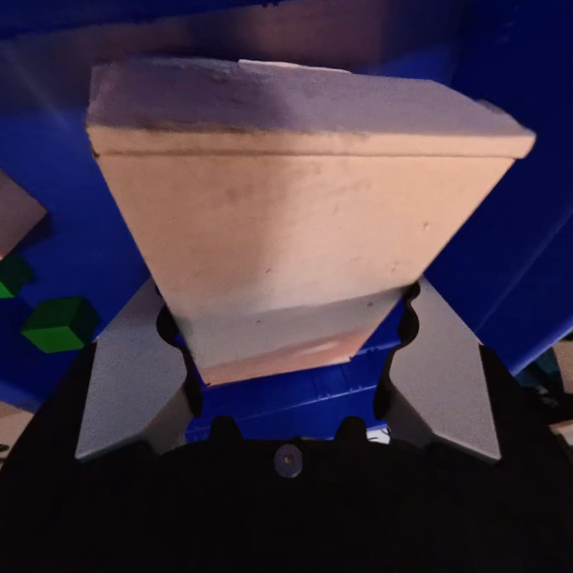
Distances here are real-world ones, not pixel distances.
distance between point column 528, row 316 and point column 209, row 339 = 14.8 centimeters
point column 476, row 301 camera depth = 14.2 centimeters
closest between point column 528, row 316 and point column 179, row 310 = Point column 179, row 310
